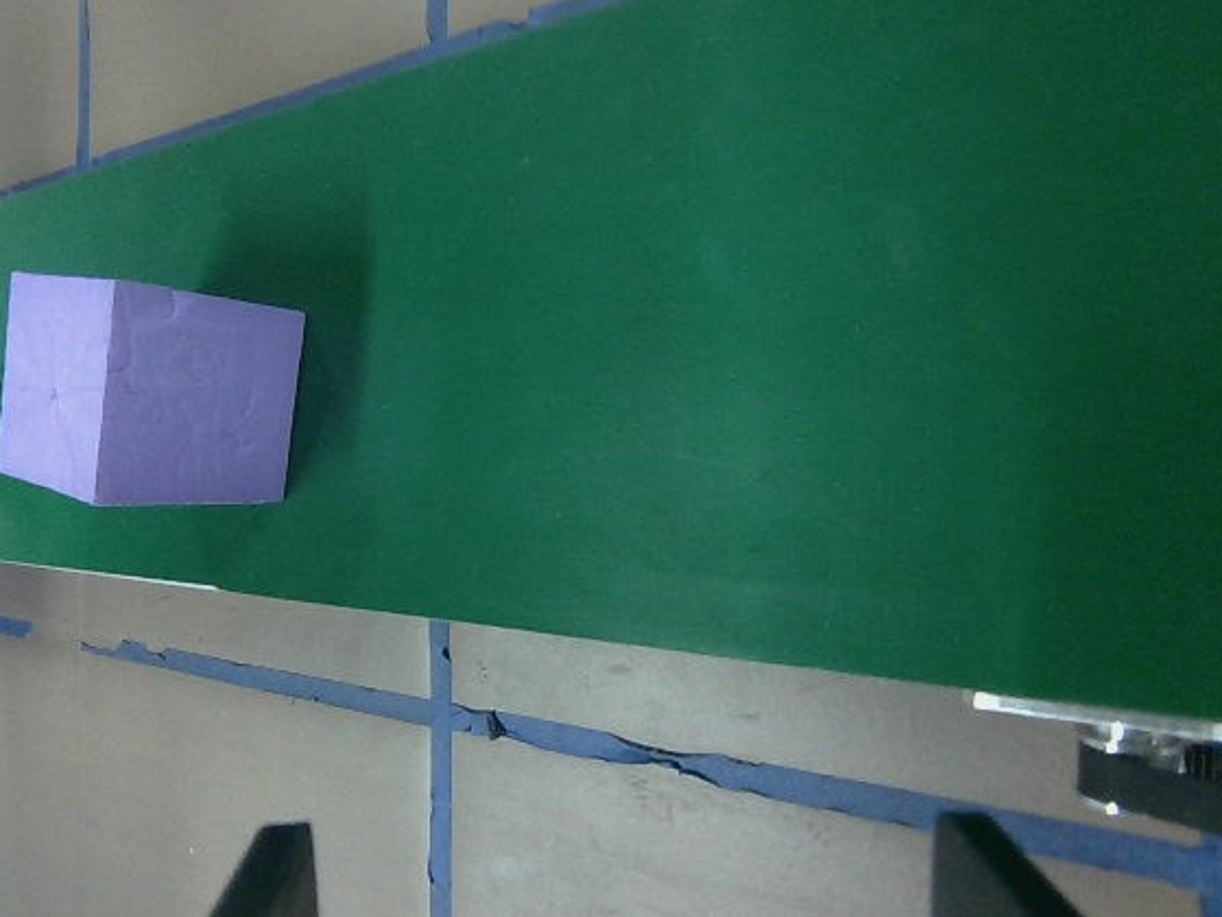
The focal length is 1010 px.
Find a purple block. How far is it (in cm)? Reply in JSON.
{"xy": [145, 387], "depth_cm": 26.8}
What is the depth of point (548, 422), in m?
0.25
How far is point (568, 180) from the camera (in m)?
0.25
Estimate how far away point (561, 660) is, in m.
0.34
